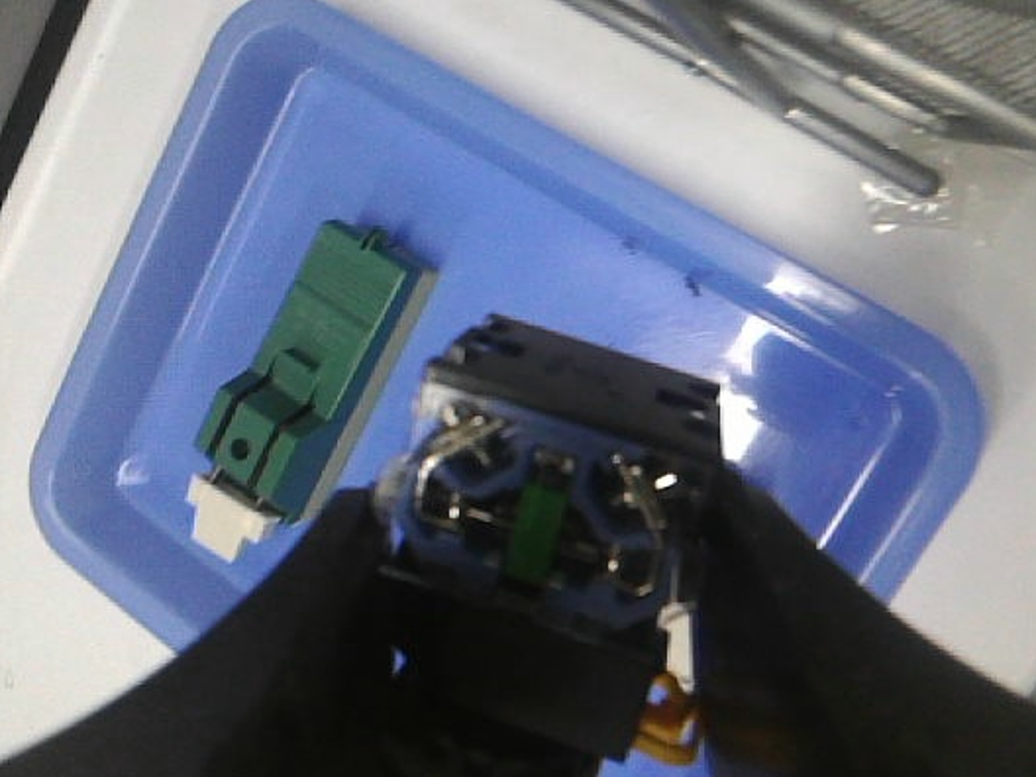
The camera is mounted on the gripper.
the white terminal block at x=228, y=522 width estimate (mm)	33
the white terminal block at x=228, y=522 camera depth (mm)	383
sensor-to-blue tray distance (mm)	408
